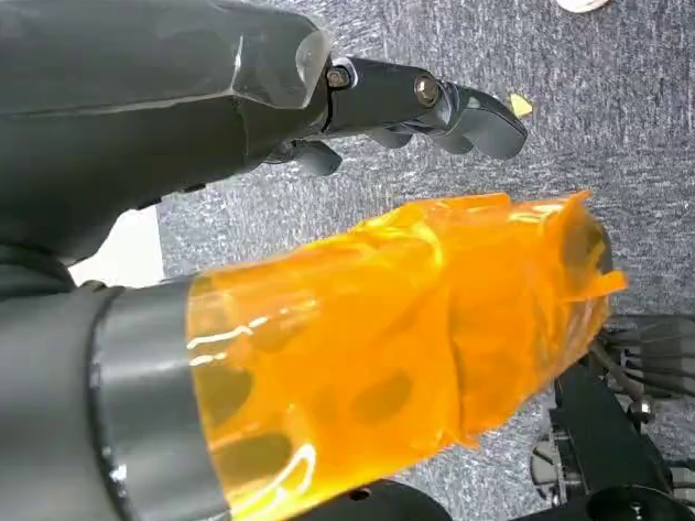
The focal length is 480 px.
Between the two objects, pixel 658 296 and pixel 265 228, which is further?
pixel 265 228

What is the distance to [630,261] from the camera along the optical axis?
22.36 inches

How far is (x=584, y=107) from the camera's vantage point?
0.583 m

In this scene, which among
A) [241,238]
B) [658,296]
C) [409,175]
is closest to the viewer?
[658,296]

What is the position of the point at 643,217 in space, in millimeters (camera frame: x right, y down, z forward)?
(362, -53, 552)

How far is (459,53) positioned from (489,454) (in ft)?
2.092

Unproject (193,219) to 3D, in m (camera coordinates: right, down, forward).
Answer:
(-0.381, -0.102, 1.232)

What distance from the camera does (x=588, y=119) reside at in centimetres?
58.2

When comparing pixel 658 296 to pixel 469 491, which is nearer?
pixel 658 296

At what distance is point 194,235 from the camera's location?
1.233m

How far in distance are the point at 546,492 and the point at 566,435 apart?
418 mm

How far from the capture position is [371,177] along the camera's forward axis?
0.835 m

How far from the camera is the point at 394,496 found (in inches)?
7.77

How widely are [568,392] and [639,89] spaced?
0.378 metres

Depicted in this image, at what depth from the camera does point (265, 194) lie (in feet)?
3.403

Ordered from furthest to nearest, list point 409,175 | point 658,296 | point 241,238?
1. point 241,238
2. point 409,175
3. point 658,296

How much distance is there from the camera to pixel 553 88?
60.8 centimetres

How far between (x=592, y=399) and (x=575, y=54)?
435mm

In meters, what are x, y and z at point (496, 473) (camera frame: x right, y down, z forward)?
(0.247, 0.353, 0.770)

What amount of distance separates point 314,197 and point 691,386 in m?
0.678

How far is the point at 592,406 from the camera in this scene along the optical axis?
374mm

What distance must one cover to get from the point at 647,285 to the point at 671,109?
0.210m
